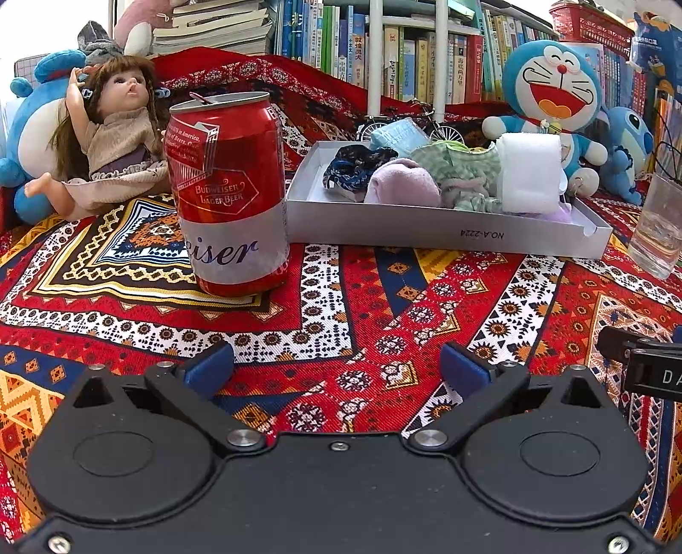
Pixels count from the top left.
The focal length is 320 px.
Determine whether the surface at x=212, y=371 or the surface at x=294, y=25 is closer to the camera. Answer: surface at x=212, y=371
The surface at x=294, y=25 to the surface at x=212, y=371, how far? Answer in centimetres. Digits only. Answer: 49.9
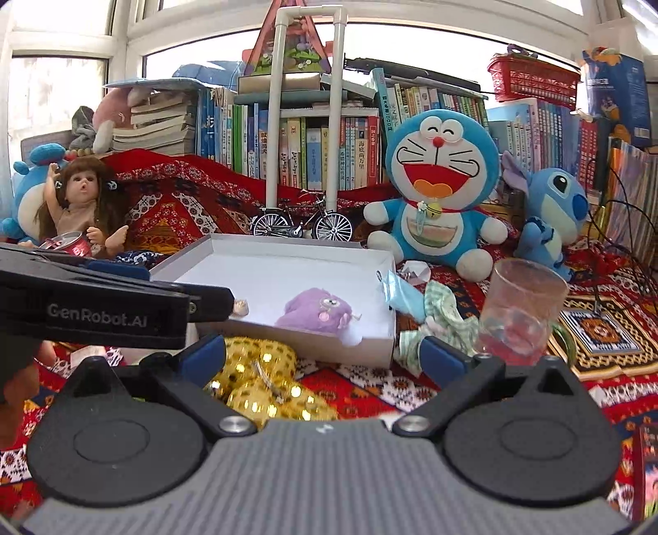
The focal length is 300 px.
Determine whether the surface at x=515, y=32 or the surface at x=274, y=322 is closer to the camera. Answer: surface at x=274, y=322
The surface at x=140, y=53 to the surface at x=177, y=98, how far? Answer in centimetres. Digits only. Answer: 43.1
